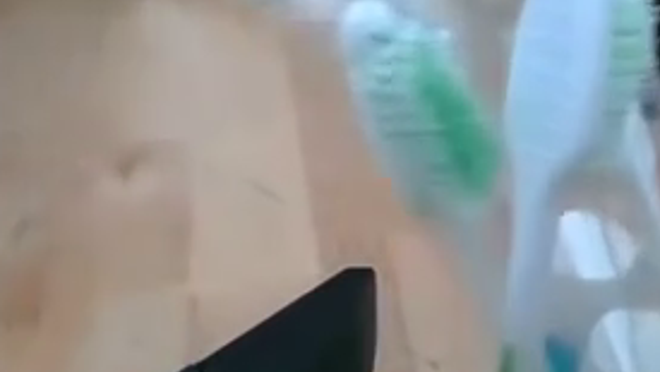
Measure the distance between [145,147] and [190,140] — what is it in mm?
20

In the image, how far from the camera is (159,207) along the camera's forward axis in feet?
1.090

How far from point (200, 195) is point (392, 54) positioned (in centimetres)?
24.3

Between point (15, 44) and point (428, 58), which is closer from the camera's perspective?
point (428, 58)

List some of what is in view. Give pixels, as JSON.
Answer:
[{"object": "bagged green-white toothbrush", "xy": [555, 198]}]

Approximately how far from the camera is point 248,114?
0.390 m

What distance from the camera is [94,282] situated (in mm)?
299

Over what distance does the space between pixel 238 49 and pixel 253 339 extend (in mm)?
372

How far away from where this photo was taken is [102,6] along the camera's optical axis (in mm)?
482

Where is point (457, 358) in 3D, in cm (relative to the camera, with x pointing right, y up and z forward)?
(4.4, -5.9, 26.6)

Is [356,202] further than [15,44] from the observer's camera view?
No

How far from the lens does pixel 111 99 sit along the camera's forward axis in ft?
1.308

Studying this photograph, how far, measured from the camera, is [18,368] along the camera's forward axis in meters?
0.269

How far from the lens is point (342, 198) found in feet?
1.108

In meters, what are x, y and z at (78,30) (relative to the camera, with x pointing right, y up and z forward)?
(-0.136, 0.086, 0.456)

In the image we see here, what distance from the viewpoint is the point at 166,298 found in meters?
0.291

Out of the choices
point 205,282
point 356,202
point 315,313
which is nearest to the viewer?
point 315,313

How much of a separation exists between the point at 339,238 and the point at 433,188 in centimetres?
21.0
